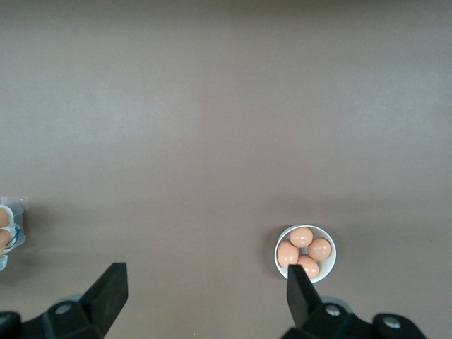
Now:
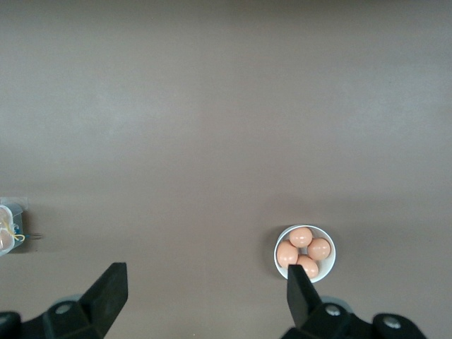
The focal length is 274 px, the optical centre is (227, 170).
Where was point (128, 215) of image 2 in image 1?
[128, 215]
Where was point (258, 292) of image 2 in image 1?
[259, 292]
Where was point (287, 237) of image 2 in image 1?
[287, 237]
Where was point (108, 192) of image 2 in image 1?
[108, 192]
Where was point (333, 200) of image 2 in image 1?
[334, 200]
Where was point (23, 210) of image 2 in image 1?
[24, 209]
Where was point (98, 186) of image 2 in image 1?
[99, 185]
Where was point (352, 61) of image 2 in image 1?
[352, 61]
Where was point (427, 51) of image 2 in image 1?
[428, 52]
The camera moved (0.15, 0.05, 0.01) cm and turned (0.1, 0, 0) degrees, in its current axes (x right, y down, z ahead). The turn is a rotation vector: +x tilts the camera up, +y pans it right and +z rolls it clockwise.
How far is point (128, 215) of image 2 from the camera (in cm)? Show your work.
Same point in image 1: (128, 215)
Lens distortion: small
Corrected for the turn = (128, 215) rotated by (-0.1, 0, 0) degrees = (128, 215)
Disparity in x = 128 − 128 = 0 px, too small to triangulate
Depth by eye ≈ 56.8 cm
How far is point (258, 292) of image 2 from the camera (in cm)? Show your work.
Same point in image 1: (259, 292)
Lens distortion: small
Corrected for the turn = (259, 292) rotated by (-0.1, 0, 0) degrees = (259, 293)
Disparity in x = 259 − 258 = 1 px, too small to triangulate
Depth by eye ≈ 57.6 cm
